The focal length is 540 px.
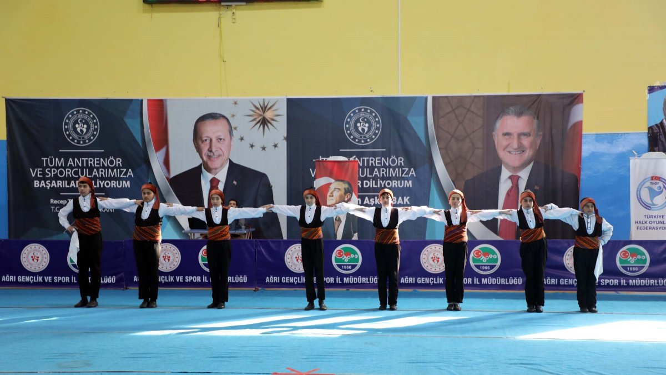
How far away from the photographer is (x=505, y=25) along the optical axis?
10.0 metres

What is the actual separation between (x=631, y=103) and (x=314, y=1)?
20.3 ft

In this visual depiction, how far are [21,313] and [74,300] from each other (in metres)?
1.00

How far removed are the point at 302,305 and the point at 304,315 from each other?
0.75 m

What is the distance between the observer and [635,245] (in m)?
8.20

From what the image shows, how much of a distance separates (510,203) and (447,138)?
5.27 ft

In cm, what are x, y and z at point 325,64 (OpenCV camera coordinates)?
(-14, -236, 1034)

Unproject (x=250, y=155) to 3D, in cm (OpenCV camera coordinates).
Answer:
(-153, -60, 1002)

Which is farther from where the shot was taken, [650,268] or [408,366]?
[650,268]

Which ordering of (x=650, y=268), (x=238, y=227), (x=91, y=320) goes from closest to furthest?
(x=91, y=320) → (x=650, y=268) → (x=238, y=227)

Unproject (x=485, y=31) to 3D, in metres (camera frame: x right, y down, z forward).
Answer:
(2.83, -2.89, 10.04)

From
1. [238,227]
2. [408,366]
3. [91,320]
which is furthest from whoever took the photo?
[238,227]

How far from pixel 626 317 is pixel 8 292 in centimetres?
929

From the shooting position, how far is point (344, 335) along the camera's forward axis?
602 cm

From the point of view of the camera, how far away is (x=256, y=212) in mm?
7820

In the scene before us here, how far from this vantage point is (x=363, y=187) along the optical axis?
989 centimetres

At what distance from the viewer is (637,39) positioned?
984cm

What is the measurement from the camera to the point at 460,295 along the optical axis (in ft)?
24.6

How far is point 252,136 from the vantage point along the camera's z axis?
10.0 m

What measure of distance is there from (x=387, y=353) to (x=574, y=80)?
702 centimetres

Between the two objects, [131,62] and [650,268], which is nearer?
[650,268]

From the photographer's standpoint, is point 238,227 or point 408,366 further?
point 238,227

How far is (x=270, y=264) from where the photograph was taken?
341 inches
